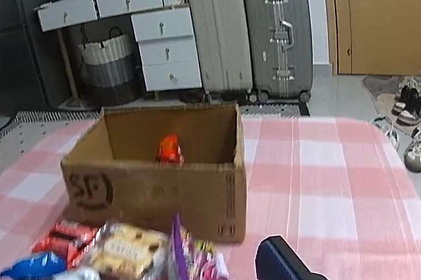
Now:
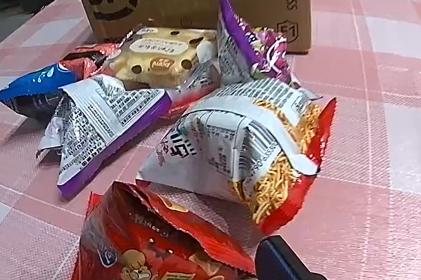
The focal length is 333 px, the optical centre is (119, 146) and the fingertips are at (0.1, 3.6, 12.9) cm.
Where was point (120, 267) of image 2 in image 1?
out of view
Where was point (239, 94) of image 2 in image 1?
out of view
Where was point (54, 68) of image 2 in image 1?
[47, 256]
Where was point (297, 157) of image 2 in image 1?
out of view
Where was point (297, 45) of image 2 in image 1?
[233, 238]
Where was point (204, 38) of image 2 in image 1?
[159, 246]
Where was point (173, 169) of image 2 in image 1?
out of view
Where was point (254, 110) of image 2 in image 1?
out of view
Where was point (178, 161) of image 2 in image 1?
out of view
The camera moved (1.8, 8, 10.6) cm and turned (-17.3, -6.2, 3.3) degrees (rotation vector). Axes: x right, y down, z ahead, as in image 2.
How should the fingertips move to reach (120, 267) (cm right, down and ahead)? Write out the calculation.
Match in image 1: out of view, so can't triangulate
Estimated depth ≈ 13.2 cm
Right of the camera ≈ 0.1 cm
Down from the camera ≈ 5.0 cm
Offset = (right, down, depth) − fingertips = (0.1, 5.0, 13.2) − (0.1, 3.6, 12.9) = (0.0, 1.4, 0.3) cm
Is that point where the fingertips would close? maybe
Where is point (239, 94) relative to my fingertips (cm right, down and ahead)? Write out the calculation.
Match in image 1: out of view, so can't triangulate
Estimated depth ≈ 15.8 cm
Right of the camera ≈ 6.0 cm
Down from the camera ≈ -2.7 cm
Offset = (right, down, depth) − fingertips = (6.0, -2.7, 15.8) − (0.1, 3.6, 12.9) = (5.9, -6.3, 2.9) cm
Is that point where the fingertips would close? no
